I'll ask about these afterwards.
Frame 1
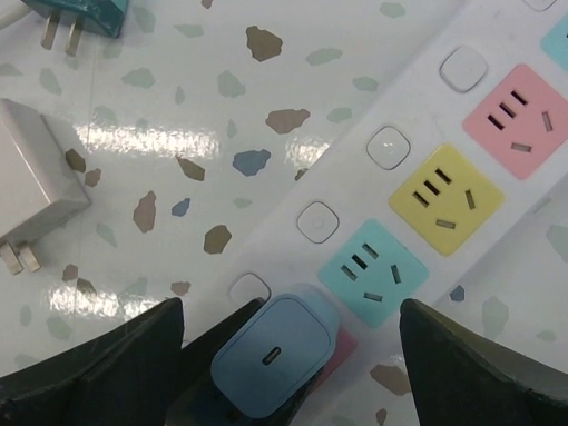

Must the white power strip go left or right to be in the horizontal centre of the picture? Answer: Left.
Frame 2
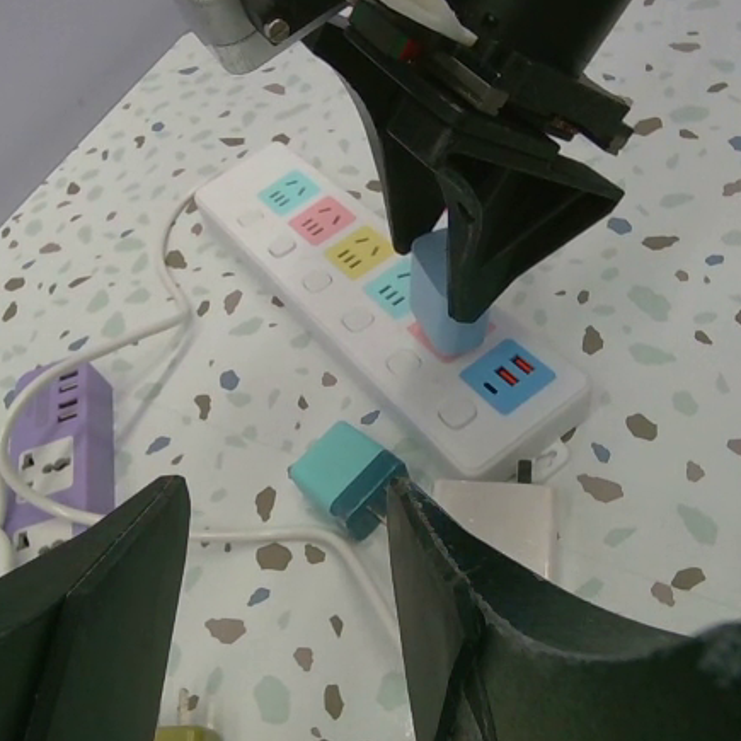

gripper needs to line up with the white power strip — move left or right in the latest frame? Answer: Right.
